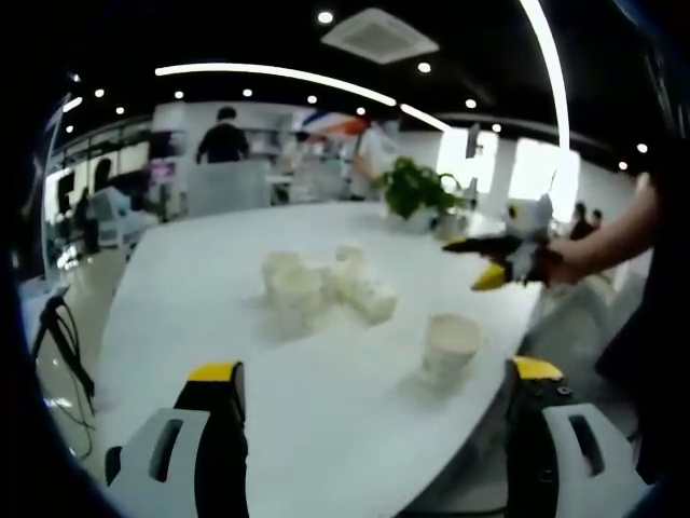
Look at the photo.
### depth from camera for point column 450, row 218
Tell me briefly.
87.7 cm.

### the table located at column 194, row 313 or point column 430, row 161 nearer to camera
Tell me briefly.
That's the table located at column 194, row 313.

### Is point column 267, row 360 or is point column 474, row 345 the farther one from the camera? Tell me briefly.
My answer is point column 267, row 360.

